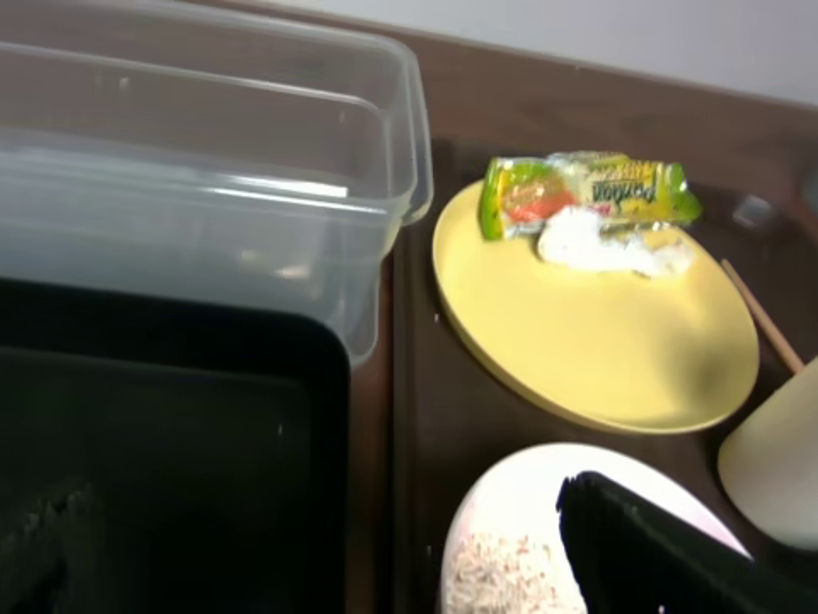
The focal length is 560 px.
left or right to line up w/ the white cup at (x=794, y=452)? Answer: From what I can see, right.
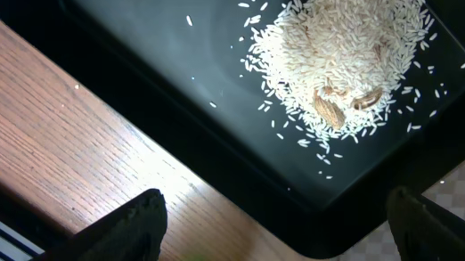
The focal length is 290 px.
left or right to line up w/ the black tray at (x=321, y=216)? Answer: From what I can see, right.
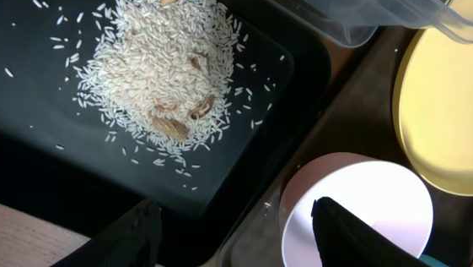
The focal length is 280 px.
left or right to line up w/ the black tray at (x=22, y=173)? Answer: From what I can see, left.
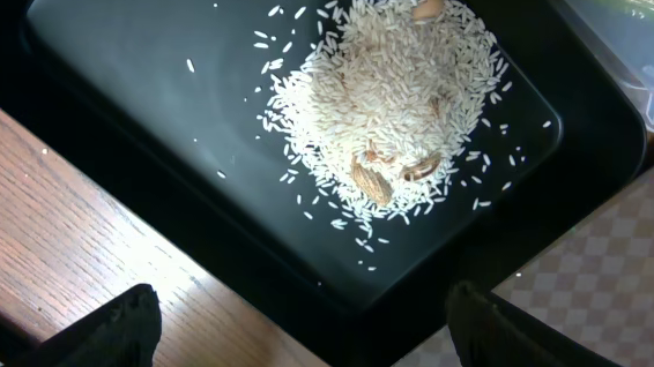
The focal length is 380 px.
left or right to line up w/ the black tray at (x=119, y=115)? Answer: From what I can see, left.
